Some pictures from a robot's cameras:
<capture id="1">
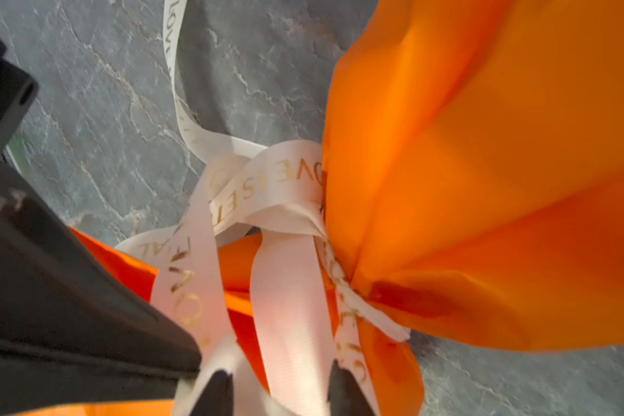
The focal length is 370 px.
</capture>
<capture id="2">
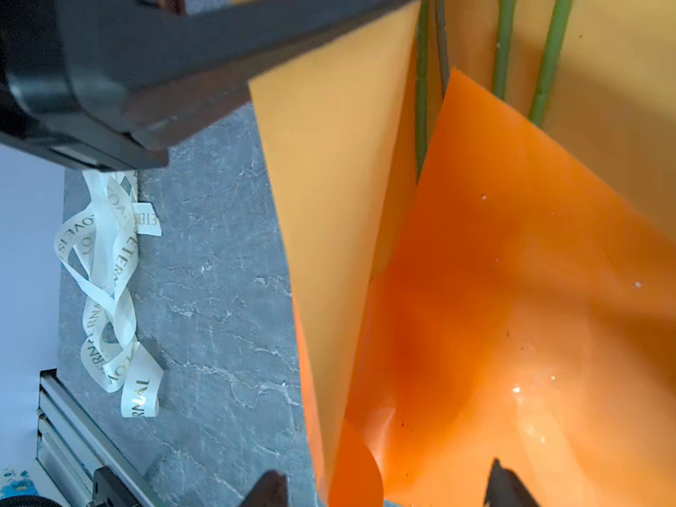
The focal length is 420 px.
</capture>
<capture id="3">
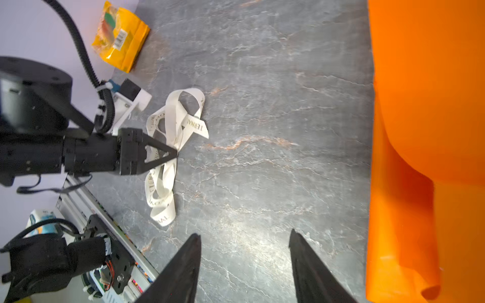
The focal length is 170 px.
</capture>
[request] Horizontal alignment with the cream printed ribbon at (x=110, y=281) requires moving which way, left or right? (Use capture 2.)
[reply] left
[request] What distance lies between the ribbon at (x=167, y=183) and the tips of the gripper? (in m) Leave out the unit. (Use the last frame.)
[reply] 0.294
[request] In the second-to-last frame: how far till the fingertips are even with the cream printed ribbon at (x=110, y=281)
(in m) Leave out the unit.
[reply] 0.278
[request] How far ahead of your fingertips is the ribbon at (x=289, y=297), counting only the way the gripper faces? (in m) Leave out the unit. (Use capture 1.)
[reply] 0.032
